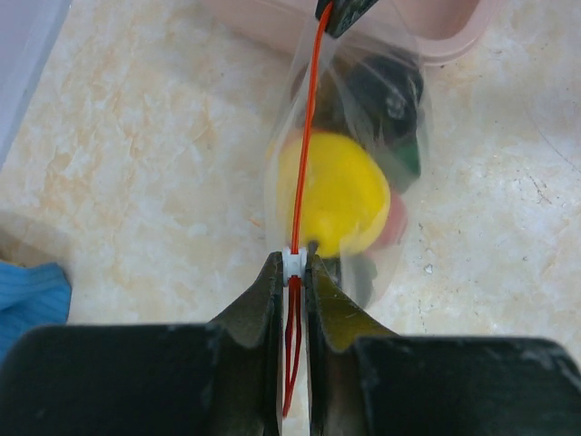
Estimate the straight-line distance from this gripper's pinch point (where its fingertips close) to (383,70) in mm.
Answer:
142

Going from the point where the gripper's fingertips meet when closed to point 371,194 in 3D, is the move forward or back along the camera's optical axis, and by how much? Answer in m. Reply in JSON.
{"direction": "forward", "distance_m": 0.043}

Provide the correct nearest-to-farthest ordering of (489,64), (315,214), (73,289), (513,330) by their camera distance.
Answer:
1. (315,214)
2. (513,330)
3. (489,64)
4. (73,289)

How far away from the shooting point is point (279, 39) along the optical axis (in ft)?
1.15

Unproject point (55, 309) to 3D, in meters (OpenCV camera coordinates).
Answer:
(-0.281, 0.107, 0.412)

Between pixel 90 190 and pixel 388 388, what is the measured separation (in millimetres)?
481

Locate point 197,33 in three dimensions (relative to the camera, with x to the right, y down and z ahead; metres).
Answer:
(-0.118, -0.224, 0.425)

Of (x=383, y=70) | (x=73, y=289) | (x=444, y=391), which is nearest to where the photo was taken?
(x=444, y=391)

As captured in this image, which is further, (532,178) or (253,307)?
(532,178)

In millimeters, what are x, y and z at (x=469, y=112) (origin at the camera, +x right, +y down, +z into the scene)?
(179, -109, 360)

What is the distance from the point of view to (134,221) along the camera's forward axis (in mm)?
418

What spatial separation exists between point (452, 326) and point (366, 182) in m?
0.23

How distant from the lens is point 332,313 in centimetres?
8.7

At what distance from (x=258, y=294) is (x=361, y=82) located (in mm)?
164

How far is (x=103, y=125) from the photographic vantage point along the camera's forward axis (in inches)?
17.22

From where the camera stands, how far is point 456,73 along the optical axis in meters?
0.37

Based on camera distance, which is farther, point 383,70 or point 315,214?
point 383,70

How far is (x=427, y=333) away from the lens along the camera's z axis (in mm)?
350

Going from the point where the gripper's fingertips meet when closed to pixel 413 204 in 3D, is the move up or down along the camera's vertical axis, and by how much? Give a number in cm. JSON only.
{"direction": "up", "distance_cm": 3.3}

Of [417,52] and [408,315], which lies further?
[408,315]

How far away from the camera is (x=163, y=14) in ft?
1.43

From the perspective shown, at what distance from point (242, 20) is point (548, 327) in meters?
0.41

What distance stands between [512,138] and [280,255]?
1.052ft

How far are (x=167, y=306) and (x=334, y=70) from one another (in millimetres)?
316

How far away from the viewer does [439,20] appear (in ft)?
1.22

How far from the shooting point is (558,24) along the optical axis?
1.155ft

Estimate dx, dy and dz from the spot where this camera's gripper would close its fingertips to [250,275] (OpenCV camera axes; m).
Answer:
(-0.050, 0.043, 0.238)
